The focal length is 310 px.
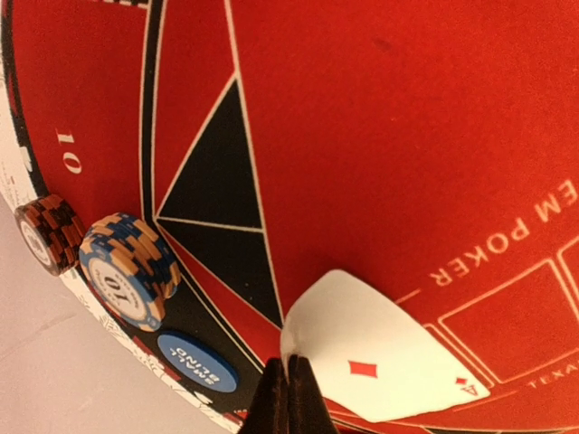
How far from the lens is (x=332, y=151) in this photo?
63 millimetres

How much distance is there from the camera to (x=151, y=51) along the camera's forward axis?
2.56 inches

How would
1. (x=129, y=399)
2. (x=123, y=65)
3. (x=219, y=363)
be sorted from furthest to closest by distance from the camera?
(x=129, y=399), (x=219, y=363), (x=123, y=65)

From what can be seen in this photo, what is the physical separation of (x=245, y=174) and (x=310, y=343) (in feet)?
0.20

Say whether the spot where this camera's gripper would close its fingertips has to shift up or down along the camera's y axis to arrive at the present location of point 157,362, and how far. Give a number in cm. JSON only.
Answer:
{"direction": "down", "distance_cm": 4.9}

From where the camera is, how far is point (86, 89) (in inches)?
3.14

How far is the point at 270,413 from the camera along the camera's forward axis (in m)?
0.06

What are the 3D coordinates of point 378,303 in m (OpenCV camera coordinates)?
(0.024, 0.024, 0.078)

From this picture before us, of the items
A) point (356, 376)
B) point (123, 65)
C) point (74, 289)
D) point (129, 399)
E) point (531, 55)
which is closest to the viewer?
point (531, 55)

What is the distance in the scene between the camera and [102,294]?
0.10m

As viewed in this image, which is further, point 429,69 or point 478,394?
point 478,394

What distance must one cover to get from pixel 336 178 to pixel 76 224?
0.398ft

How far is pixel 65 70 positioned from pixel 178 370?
17.3cm

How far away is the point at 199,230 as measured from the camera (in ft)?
0.30

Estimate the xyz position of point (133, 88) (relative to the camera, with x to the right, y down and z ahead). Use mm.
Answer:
(-42, -34, 73)

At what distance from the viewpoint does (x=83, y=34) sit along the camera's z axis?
0.227 feet

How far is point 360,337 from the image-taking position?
0.286ft

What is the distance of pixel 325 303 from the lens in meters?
0.09

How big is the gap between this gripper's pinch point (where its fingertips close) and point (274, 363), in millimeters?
11

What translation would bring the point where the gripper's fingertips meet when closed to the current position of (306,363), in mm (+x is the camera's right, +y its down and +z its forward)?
(5, -6, -8)

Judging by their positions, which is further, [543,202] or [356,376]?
[356,376]

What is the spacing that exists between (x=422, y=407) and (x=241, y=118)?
0.399 ft

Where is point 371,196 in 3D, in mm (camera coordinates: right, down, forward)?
(18, -4, 65)

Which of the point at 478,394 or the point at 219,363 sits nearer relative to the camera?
the point at 478,394

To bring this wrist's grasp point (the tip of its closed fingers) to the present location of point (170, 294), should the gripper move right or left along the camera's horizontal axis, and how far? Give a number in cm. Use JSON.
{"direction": "left", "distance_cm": 4.4}

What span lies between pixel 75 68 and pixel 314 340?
0.12 metres

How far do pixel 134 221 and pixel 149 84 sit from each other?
49 millimetres
